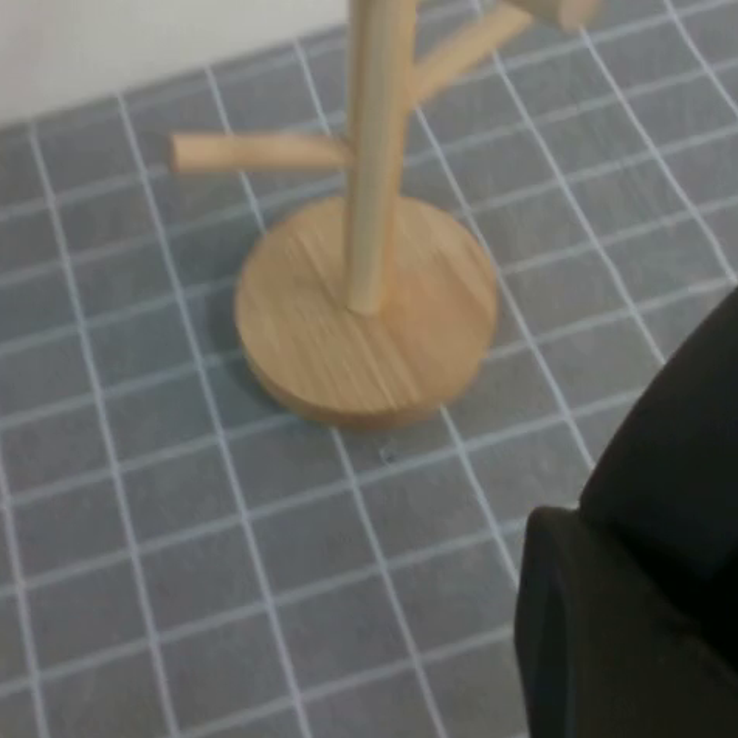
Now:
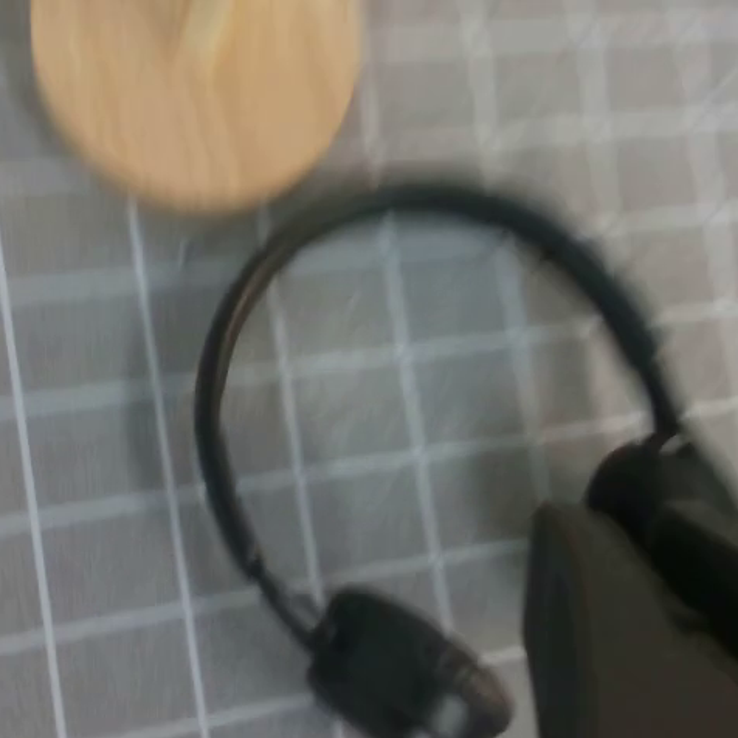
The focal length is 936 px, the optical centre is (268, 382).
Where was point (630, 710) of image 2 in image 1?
on the gripper
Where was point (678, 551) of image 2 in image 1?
on the gripper
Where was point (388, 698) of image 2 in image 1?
out of view
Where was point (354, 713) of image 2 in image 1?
out of view
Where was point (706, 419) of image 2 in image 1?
out of view
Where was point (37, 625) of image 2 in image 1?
out of view
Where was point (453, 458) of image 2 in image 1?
hidden
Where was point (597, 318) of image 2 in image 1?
out of view
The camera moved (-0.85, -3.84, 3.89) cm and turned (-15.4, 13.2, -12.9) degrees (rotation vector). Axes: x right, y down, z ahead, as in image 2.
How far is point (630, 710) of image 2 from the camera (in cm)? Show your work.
Match in image 1: it moves with the camera, so can't triangulate
Depth by eye ≈ 6.1 cm
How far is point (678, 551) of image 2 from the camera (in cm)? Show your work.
Match in image 1: it moves with the camera, so can't triangulate
Depth by eye ≈ 10.1 cm
